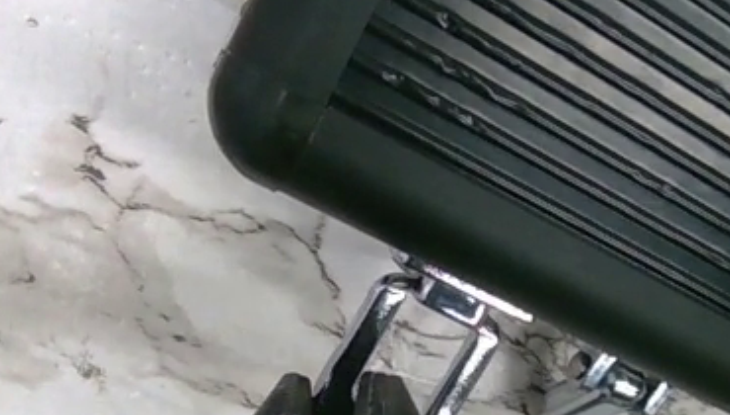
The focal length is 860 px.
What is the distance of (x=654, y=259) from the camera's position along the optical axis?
0.13 m

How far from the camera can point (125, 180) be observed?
0.18 metres

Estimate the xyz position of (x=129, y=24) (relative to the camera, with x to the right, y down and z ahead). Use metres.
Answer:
(-0.046, -0.035, 0.172)

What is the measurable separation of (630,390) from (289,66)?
0.10m

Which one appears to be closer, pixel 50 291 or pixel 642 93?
pixel 642 93

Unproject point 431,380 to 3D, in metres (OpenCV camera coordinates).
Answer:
(0.015, 0.040, 0.196)

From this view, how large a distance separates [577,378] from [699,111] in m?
0.07

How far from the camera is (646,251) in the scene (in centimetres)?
12.7

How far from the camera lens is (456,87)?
0.388 feet

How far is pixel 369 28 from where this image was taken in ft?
0.38

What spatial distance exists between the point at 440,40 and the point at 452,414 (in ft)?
0.35

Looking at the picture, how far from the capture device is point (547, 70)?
0.393ft

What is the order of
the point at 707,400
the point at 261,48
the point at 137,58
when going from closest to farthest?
the point at 261,48
the point at 707,400
the point at 137,58

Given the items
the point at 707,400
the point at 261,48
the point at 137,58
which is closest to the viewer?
the point at 261,48

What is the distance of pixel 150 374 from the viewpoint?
0.19m

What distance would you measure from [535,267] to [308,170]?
3.6 cm

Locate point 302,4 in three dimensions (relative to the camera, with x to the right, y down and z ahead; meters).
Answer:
(-0.008, -0.026, 0.114)

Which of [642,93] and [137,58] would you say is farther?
[137,58]

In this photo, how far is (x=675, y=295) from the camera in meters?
0.13

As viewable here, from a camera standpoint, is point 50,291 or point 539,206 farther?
point 50,291

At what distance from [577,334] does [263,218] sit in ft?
0.25

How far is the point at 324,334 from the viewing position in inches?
7.49

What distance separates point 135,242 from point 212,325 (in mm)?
24
